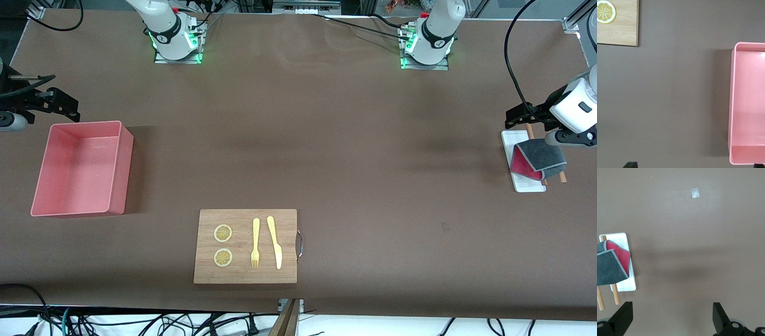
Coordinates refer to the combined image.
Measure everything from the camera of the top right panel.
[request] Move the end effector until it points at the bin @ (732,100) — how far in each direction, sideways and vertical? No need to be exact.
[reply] About 71 millimeters to the right and 6 millimeters up.
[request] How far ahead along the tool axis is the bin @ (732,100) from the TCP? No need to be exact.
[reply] Still 351 millimeters.
